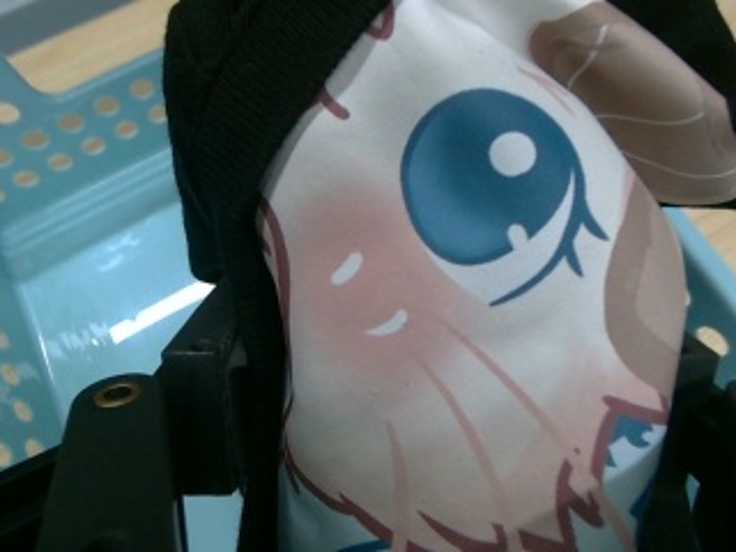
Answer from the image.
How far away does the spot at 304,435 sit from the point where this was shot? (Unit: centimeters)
Looks like 6.4 centimeters.
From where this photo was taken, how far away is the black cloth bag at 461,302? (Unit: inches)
That's 2.3 inches.
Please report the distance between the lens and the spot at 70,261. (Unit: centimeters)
I'd say 21.9 centimeters.
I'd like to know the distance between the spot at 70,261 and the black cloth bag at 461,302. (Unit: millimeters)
214 millimeters or so.
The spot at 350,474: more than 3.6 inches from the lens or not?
no
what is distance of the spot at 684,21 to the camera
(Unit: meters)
It's 0.067 meters away.
